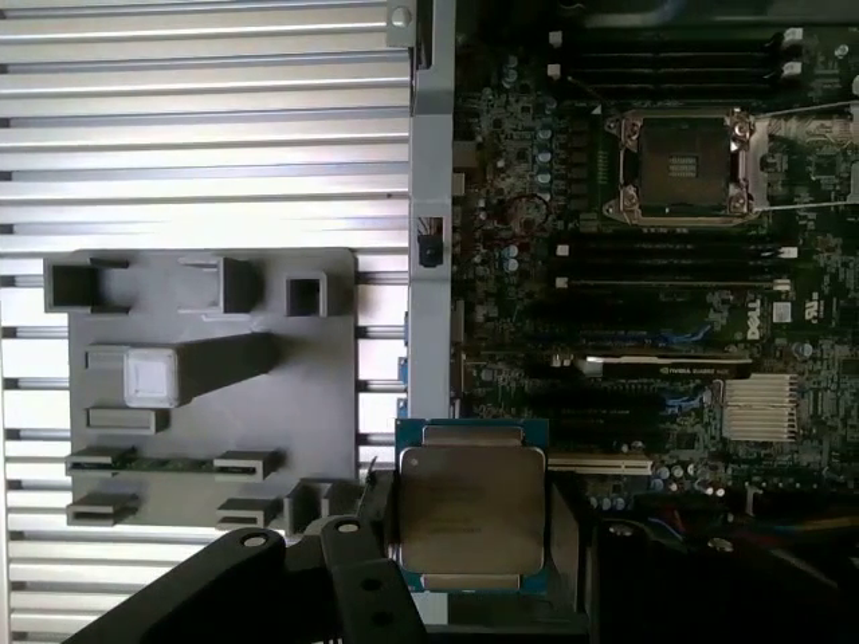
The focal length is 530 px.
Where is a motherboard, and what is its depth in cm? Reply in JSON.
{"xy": [658, 208], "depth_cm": 35.0}
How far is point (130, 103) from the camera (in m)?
0.39
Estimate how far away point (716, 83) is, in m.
0.34
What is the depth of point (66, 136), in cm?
39.6
